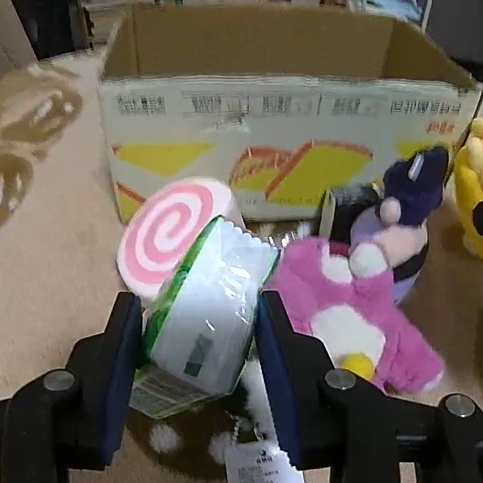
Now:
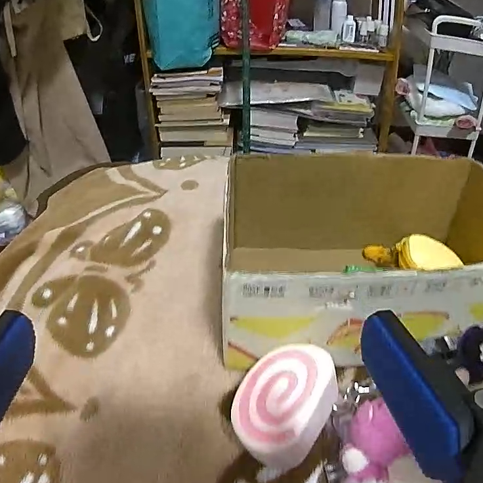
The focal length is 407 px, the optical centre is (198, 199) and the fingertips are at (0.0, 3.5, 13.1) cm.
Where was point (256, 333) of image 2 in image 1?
[145, 168]
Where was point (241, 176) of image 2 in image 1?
[137, 23]
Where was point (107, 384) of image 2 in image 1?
[5, 252]
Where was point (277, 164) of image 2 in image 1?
[176, 13]
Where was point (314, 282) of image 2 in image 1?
[196, 89]
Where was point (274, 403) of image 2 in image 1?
[164, 240]
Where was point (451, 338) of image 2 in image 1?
[379, 185]
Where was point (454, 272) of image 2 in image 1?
[366, 86]
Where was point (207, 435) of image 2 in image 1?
[100, 292]
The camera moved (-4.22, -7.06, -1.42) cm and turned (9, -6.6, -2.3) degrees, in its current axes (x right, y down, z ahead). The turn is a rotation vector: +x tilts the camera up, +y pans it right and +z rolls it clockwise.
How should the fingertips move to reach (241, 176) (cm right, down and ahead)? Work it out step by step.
In image 1: (137, 23)
Lens distortion: too large to triangulate
Estimated depth: about 35.1 cm
Right of the camera = (x - centre x) * depth / focal length = (241 - 198) * 35.1 / 407 = 3.7 cm
Down from the camera = (y - centre y) * depth / focal length = (176 - 199) * 35.1 / 407 = -2.0 cm
From the fingertips = (right, down, depth) - fingertips = (3.7, -2.0, 35.1) - (0.0, 3.5, 13.1) = (3.7, -5.5, 22.0) cm
Is that point where the fingertips would close? no
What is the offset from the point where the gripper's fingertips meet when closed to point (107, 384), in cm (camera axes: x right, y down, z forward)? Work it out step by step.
In image 1: (5, 252)
Lens distortion: too large to triangulate
Estimated depth: about 29.8 cm
Right of the camera: about -7.3 cm
Down from the camera: about 14.9 cm
From the fingertips = (right, down, depth) - fingertips = (-7.3, 14.9, 29.8) - (0.0, 3.5, 13.1) = (-7.3, 11.4, 16.7) cm
Is that point where the fingertips would close? no
